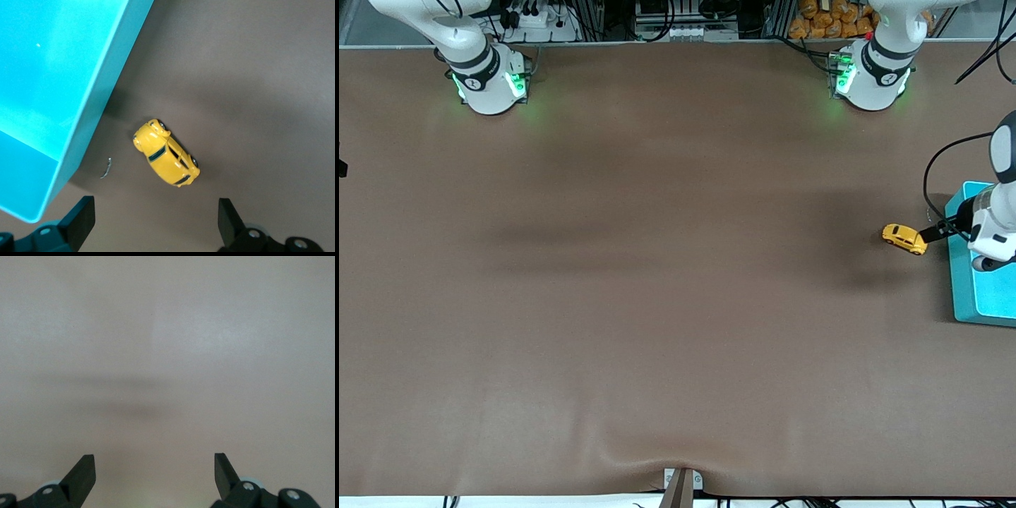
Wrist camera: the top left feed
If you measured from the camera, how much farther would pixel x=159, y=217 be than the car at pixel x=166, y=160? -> 0.078 m
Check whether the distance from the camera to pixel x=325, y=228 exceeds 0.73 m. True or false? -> false
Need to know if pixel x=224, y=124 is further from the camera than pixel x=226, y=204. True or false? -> true
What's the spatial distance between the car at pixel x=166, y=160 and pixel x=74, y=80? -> 0.164 m
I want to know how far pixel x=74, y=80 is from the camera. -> 0.285 m
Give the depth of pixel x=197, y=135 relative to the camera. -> 0.291 m
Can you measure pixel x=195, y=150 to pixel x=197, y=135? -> 0.023 m
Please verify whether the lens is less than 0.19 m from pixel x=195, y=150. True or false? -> false
